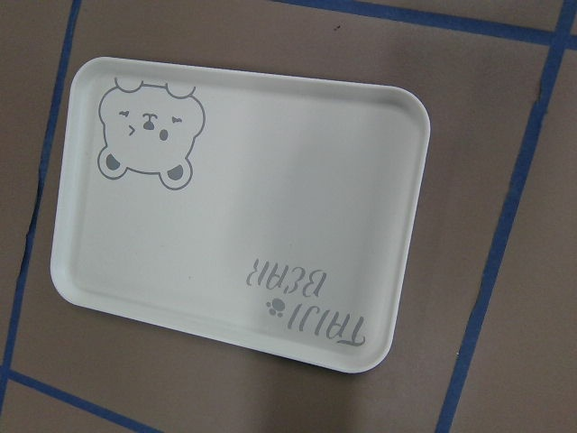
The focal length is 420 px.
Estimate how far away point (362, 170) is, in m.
0.327
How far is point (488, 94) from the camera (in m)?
0.307
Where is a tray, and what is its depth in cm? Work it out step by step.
Position in the image: (237, 207)
Edges: (58, 193), (410, 234)
Span in the image = √((410 - 58)² + (234 - 193)²) = 354 px
Physical span ≈ 30.9 cm
Distance from the camera = focal length · physical span / span in the image = 420 · 30.9 / 354 = 36.7 cm
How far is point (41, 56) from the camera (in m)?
0.389
